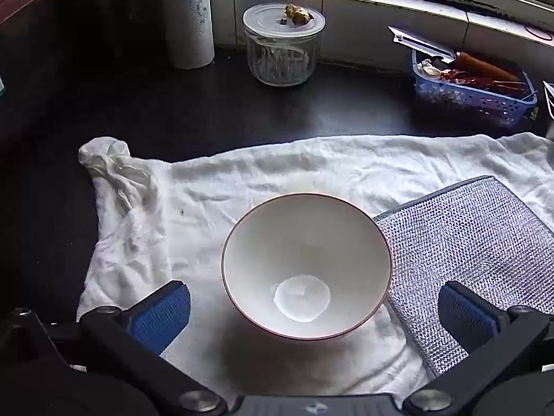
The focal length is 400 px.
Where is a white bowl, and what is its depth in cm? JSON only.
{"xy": [304, 262], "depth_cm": 30.2}
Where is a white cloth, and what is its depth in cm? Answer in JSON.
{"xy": [166, 220], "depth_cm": 33.7}
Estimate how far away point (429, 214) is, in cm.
36.3
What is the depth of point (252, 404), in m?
0.06
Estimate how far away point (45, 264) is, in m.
0.30
